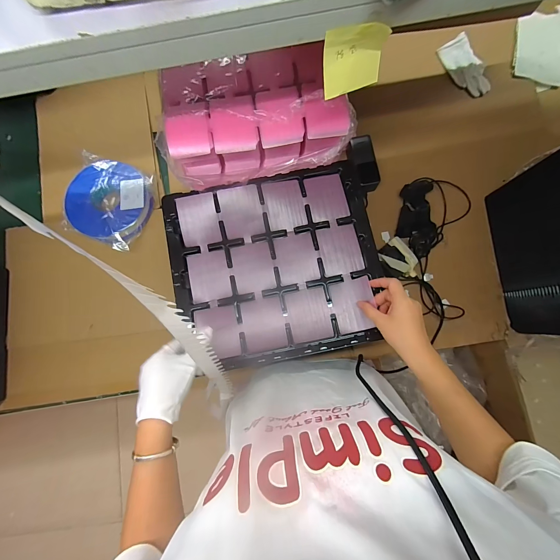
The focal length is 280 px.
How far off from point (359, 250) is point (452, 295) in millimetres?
339

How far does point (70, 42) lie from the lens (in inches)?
10.67

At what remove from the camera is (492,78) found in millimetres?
725

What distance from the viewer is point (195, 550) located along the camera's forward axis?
0.21 meters

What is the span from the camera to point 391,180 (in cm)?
71.1

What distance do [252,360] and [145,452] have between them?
0.20 meters

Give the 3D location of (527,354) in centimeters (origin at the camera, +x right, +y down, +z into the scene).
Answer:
(112.9, 34.1, 127.2)

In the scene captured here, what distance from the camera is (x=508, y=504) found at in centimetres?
20.0

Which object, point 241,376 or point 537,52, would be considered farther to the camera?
point 537,52

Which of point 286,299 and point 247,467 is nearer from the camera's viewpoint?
point 247,467

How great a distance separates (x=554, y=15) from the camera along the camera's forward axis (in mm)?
738

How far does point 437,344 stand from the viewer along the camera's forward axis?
0.67 metres

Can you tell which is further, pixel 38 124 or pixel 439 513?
pixel 38 124

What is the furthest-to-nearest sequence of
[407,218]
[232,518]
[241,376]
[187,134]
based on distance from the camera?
[407,218]
[241,376]
[187,134]
[232,518]

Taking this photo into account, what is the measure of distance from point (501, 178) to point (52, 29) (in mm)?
885

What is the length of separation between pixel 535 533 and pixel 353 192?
47.6 centimetres

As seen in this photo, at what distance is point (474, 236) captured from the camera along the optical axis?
67.2 cm

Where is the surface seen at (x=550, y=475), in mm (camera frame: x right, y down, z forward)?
(263, 191, 273)

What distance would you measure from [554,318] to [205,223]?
0.69 meters

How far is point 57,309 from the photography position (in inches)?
26.67

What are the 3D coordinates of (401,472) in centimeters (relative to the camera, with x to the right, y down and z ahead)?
(9.8, 15.4, 22.4)

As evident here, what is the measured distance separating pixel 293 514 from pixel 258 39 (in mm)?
487

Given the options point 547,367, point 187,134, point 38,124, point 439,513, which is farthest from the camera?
point 547,367
